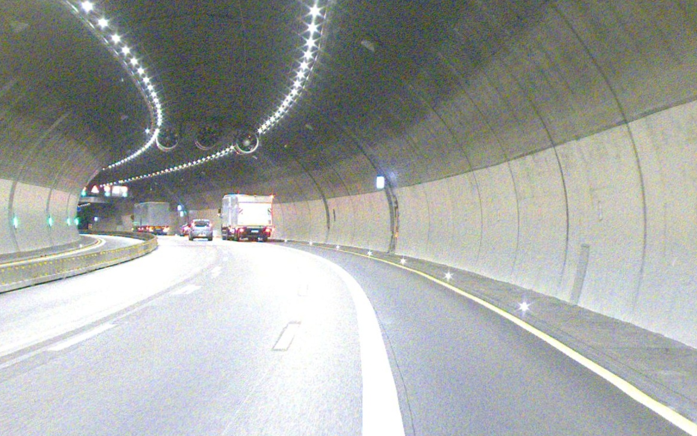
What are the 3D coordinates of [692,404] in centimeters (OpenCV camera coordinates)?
(291, 157, 1737)

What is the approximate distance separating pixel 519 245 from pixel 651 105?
2605cm

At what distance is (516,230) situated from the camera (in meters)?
55.6

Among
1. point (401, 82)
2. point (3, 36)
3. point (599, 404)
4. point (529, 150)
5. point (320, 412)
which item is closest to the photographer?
point (320, 412)

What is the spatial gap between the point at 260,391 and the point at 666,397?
3.72 m

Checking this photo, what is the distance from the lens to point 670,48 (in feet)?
83.9

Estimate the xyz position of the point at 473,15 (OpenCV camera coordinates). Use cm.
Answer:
(247, -398, 4075)

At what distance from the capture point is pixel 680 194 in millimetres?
28827

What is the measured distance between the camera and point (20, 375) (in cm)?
2038

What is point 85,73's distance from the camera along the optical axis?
74403 mm

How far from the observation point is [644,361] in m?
22.9

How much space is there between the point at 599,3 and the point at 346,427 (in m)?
13.8

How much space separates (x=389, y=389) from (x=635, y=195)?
49.0 ft

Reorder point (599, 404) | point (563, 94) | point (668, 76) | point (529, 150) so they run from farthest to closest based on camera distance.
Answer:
1. point (529, 150)
2. point (563, 94)
3. point (668, 76)
4. point (599, 404)

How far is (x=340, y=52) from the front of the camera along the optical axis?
68001mm

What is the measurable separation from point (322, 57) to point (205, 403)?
58.4 m

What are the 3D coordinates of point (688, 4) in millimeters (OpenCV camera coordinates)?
(3821, -2379, 23063)

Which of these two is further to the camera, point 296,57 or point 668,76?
point 296,57

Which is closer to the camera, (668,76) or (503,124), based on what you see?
(668,76)

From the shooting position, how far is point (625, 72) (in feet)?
98.5

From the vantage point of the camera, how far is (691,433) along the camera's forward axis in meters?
15.4

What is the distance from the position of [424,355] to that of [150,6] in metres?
40.1

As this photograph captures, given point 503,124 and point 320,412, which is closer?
point 320,412
